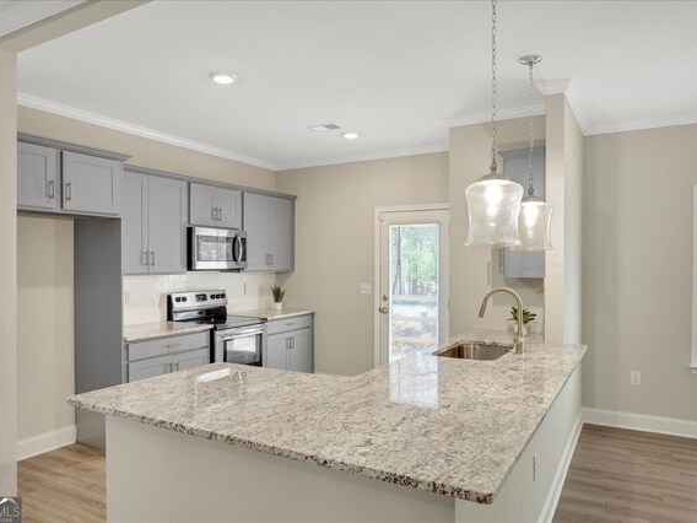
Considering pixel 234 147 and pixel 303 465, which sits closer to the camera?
pixel 303 465

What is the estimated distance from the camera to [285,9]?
2572 millimetres

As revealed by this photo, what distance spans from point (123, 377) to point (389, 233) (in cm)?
298

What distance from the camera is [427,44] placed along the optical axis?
2.99m

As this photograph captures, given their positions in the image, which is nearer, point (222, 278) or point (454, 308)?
point (454, 308)

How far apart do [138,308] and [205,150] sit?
71.1 inches

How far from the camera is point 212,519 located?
5.76 feet

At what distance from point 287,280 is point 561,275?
347 cm

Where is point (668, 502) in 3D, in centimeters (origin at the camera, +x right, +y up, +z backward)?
(191, -144, -320)

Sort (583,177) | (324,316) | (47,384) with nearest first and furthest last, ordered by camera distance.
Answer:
(47,384) < (583,177) < (324,316)

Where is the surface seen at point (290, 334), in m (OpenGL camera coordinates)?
(-0.63, -0.79, -5.69)

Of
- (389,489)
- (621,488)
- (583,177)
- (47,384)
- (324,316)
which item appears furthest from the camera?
(324,316)

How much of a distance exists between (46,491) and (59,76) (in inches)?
105

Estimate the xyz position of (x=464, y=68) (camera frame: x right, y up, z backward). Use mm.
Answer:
(727, 1214, -3338)

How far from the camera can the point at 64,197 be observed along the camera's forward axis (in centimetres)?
360

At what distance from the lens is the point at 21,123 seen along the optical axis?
3.83m

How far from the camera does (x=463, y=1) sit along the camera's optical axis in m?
2.50

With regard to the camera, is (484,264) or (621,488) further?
(484,264)

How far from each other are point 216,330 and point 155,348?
2.05ft

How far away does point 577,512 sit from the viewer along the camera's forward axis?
9.98 feet

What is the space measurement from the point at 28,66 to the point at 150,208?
4.60 feet

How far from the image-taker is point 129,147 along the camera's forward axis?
467 cm

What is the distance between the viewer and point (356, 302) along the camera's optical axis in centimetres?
583
